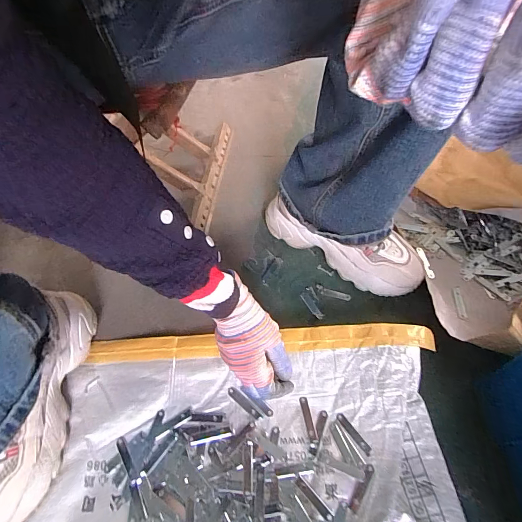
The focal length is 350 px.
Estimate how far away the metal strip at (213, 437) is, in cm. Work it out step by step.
Opposite edges: (190, 441), (233, 433)
Real span ≈ 5.1 cm
Span in the image = √((233 - 190)² + (441 - 433)²) = 44 px
Distance from the camera = focal length × real span / span in the image = 350 × 5.1 / 44 = 40.6 cm
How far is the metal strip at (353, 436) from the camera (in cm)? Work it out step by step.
Opposite edges: (337, 414), (370, 454)
Real span ≈ 6.1 cm
Span in the image = √((370 - 337)² + (454 - 414)²) = 52 px
Distance from the camera = focal length × real span / span in the image = 350 × 6.1 / 52 = 41.1 cm
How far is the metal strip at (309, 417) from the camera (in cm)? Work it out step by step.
Opposite edges: (302, 396), (313, 441)
Real span ≈ 5.6 cm
Span in the image = √((313 - 302)² + (441 - 396)²) = 46 px
Distance from the camera = focal length × real span / span in the image = 350 × 5.6 / 46 = 42.6 cm
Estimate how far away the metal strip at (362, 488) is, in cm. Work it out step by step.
Opposite edges: (371, 464), (351, 511)
Real span ≈ 5.6 cm
Span in the image = √((371 - 351)² + (511 - 464)²) = 51 px
Distance from the camera = focal length × real span / span in the image = 350 × 5.6 / 51 = 38.4 cm
